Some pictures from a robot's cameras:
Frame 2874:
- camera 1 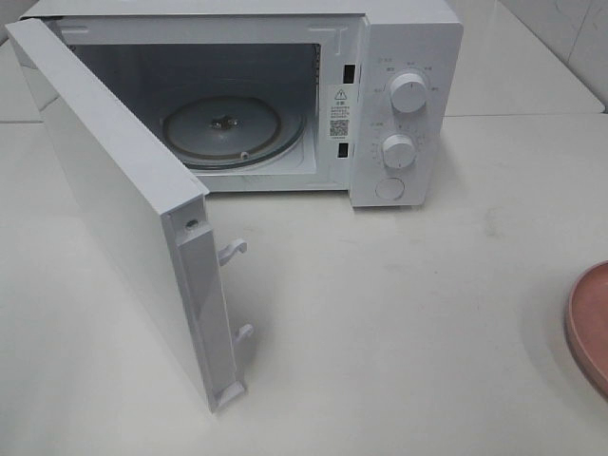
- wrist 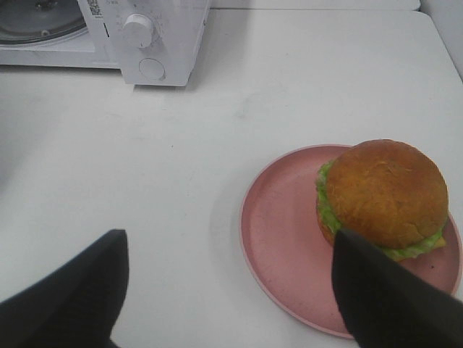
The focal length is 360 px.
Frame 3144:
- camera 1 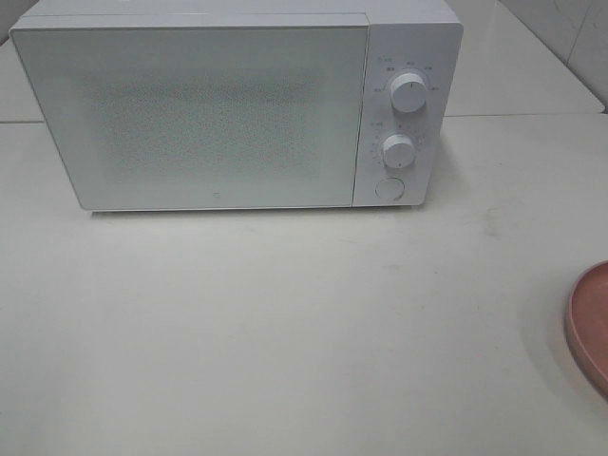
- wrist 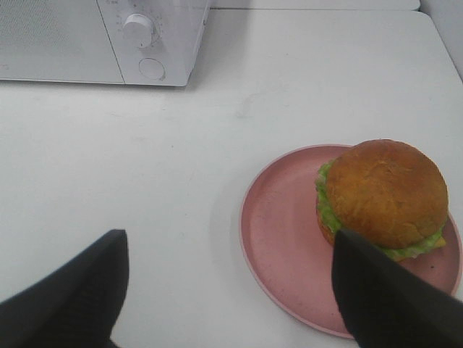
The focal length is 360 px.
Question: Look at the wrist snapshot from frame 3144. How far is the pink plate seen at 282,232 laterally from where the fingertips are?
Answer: Roughly 0.058 meters right for the pink plate seen at 282,232.

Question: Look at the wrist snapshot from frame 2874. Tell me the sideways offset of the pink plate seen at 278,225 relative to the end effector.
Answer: Approximately 0.055 meters right.

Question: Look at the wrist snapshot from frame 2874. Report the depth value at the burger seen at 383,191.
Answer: The camera is 0.309 meters from the burger seen at 383,191.

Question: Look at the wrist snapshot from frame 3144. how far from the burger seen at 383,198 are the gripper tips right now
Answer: Distance is 0.227 meters.

